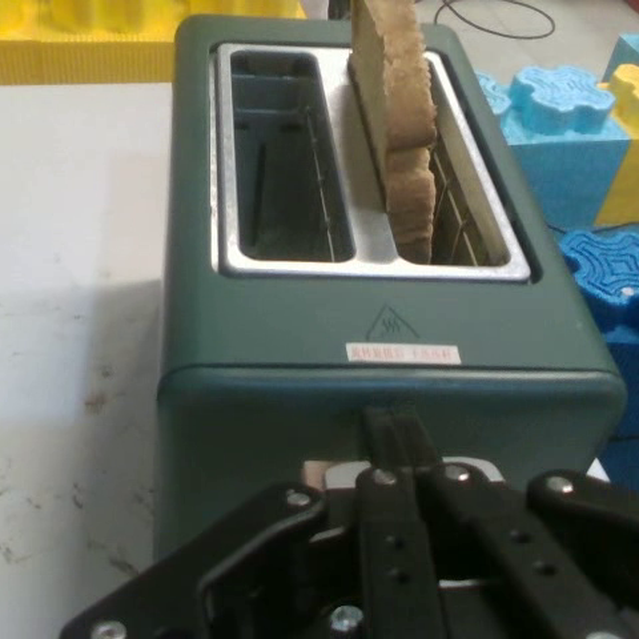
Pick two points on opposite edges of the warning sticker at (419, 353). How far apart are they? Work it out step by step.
Real size ≈ 3.0 cm
Edges: (346, 351), (459, 355)
Apparent size = sqrt((459 - 346)^2 + (355 - 351)^2) = 113 px
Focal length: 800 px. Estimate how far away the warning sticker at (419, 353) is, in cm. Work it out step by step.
Depth = focal length * real size / apparent size = 800 * 3.0 / 113 = 21.2 cm
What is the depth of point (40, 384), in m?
0.399
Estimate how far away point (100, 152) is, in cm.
54.4
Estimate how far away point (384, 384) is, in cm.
20.4
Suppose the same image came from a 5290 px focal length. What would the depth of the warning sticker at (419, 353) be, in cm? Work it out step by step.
Depth = focal length * real size / apparent size = 5290 * 3.0 / 113 = 140.4 cm
